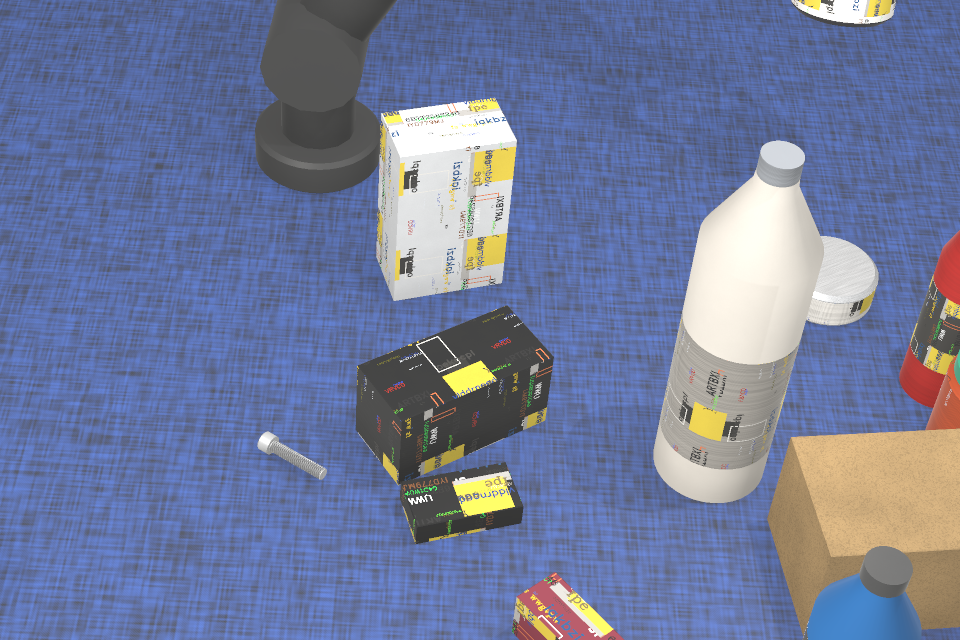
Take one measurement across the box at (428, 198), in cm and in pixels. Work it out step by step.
Physical size ≈ 11.1 cm
Edges: (378, 197), (510, 201)
Size in pixels = sqrt((510 - 378)^2 + (201 - 197)^2) = 132 px
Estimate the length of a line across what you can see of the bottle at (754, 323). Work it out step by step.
Physical size ≈ 8.6 cm
Edges: (683, 306), (800, 335)
Size in pixels = sqrt((800 - 683)^2 + (335 - 306)^2) = 121 px
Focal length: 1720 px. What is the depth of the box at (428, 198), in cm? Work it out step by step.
Depth = focal length * physical size / size in pixels = 1720 * 11.1 / 132 = 144.6 cm
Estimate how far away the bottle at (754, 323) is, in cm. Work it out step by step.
Depth = focal length * physical size / size in pixels = 1720 * 8.6 / 121 = 122.2 cm
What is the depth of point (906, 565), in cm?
106.0
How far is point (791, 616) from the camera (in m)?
1.26
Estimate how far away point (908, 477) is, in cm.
124.0
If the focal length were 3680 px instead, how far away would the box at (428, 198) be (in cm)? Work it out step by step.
Depth = focal length * physical size / size in pixels = 3680 * 11.1 / 132 = 309.5 cm
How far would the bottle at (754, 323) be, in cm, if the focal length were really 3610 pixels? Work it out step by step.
Depth = focal length * physical size / size in pixels = 3610 * 8.6 / 121 = 256.6 cm
